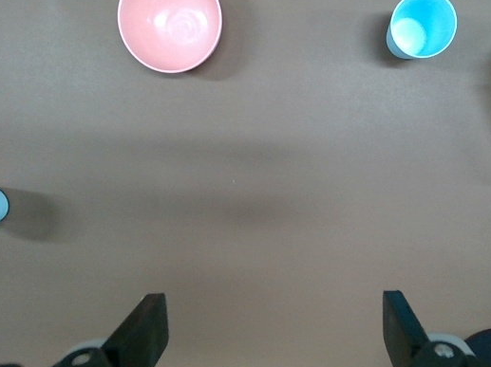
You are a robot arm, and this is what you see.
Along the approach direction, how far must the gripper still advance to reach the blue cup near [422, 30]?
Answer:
13.9 in
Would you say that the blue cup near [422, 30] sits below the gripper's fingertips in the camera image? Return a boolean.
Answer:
false
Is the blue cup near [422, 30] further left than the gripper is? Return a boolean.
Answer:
false
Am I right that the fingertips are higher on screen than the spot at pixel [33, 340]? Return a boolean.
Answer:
true
